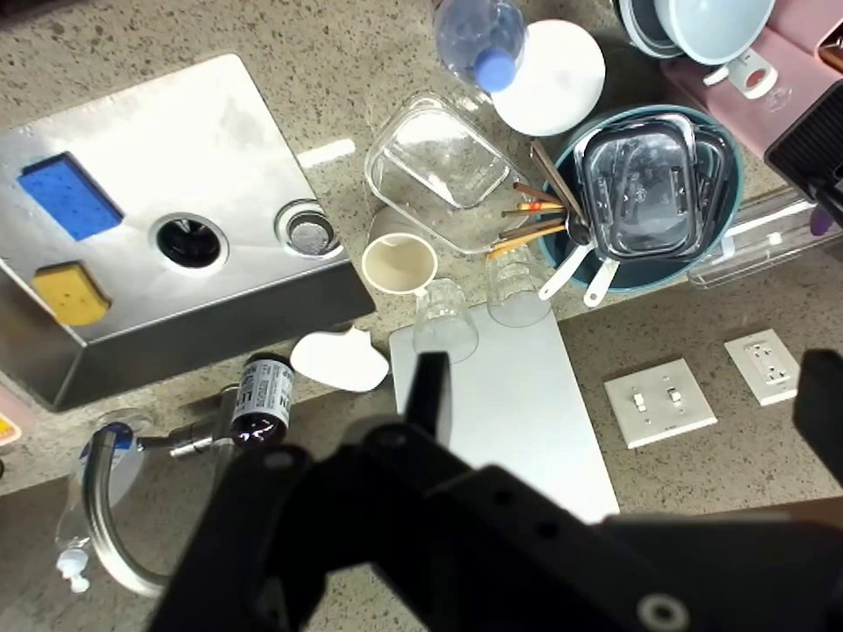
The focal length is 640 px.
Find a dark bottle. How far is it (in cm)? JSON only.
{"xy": [260, 420], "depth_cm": 86.3}
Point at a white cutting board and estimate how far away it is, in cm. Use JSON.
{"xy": [522, 428], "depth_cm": 81.8}
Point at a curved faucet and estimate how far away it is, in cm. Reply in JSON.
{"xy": [201, 437], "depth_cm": 94.3}
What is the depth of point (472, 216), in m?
0.856
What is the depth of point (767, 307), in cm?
91.0
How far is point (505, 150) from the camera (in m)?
0.771
